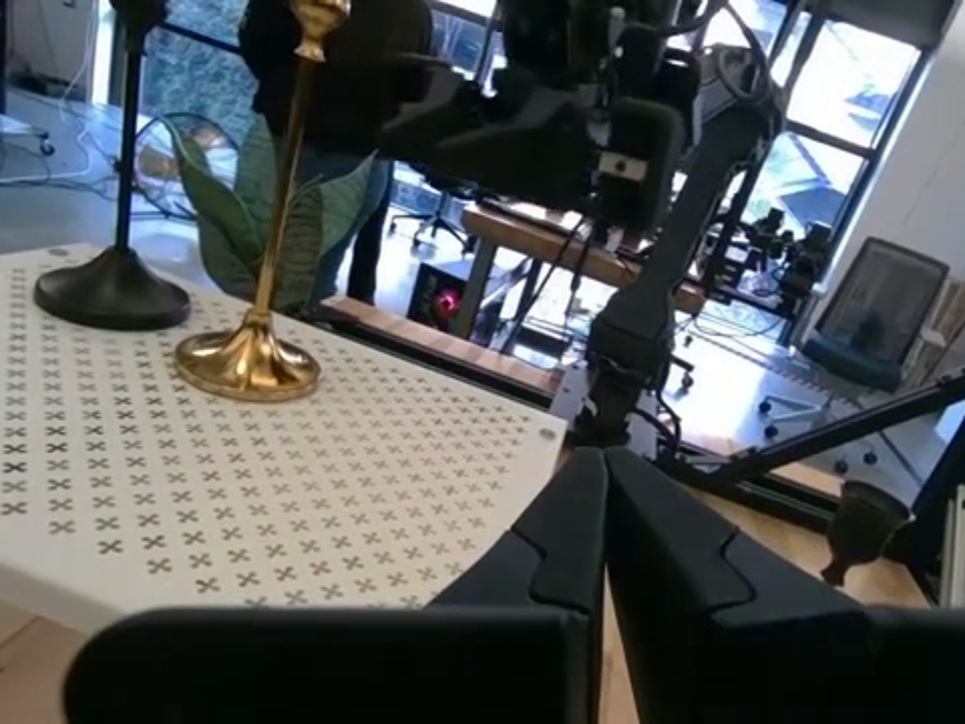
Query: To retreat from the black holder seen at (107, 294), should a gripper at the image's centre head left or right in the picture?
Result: right
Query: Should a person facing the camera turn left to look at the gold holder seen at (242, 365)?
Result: no
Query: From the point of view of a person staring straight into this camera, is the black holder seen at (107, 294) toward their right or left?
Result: right
